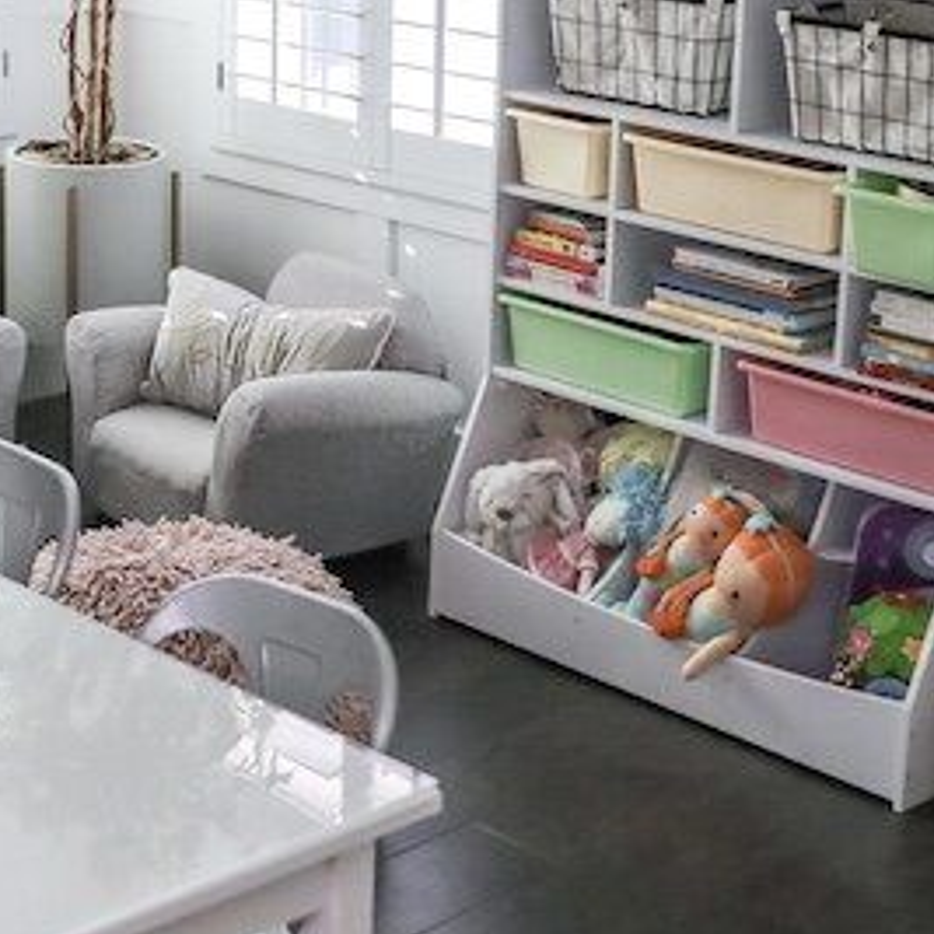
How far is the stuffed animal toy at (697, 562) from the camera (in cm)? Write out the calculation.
Edges: (731, 489), (649, 628)
Real size ≈ 30.4 cm
Size in the image = √((731 − 649)² + (628 − 489)²) = 161 px
Focal length ≈ 2520 px
Distance = focal length × real size ÷ size in the image = 2520 × 30.4 ÷ 161 = 475.8 cm
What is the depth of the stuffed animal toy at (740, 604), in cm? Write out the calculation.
Edges: (791, 526), (686, 680)
Real size ≈ 33.9 cm
Size in the image = √((791 − 686)² + (680 − 526)²) = 186 px
Distance = focal length × real size ÷ size in the image = 2520 × 33.9 ÷ 186 = 459.3 cm
